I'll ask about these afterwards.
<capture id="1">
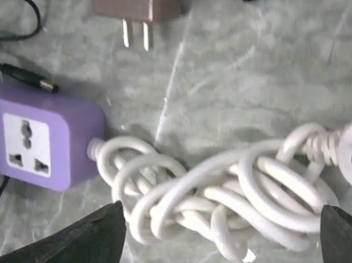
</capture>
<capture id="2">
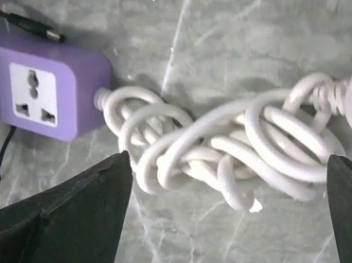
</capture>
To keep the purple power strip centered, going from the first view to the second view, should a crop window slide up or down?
up
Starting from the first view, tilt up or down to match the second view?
down
